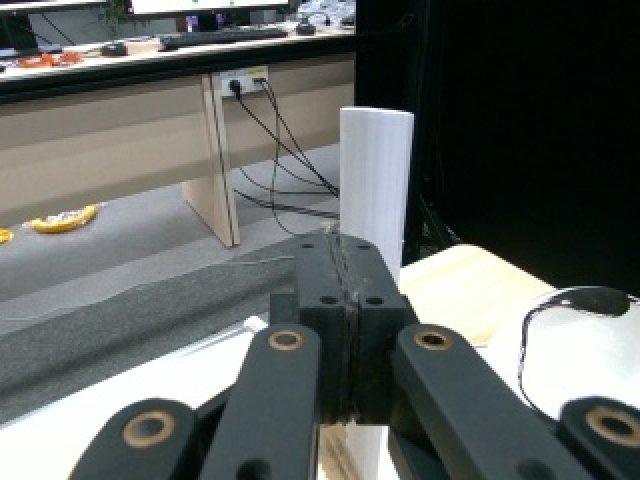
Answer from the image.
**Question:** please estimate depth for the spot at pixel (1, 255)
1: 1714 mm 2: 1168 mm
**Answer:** 1

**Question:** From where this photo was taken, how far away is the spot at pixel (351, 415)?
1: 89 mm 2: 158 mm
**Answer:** 1

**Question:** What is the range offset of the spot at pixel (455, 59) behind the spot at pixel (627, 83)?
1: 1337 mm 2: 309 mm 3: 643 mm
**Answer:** 2

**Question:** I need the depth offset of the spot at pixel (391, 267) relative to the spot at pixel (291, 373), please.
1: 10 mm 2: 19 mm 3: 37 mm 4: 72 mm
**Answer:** 4

